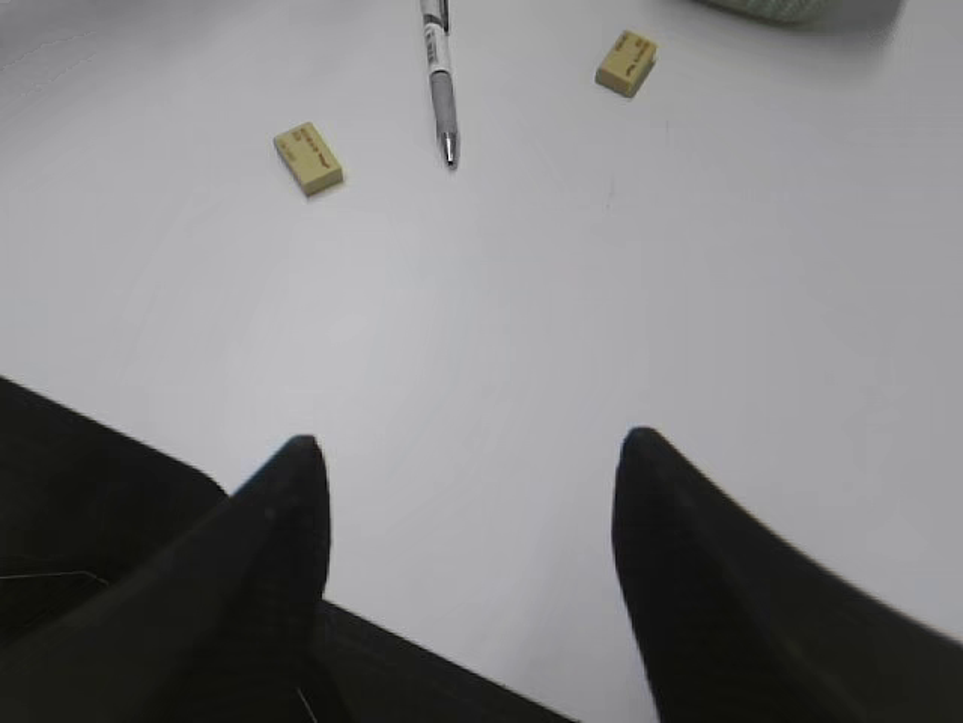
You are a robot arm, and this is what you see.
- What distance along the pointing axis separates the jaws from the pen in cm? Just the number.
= 28.8
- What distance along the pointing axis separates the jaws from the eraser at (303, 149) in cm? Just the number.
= 26.9
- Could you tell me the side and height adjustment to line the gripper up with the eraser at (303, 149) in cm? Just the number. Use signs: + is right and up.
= [-8.0, 0.5]
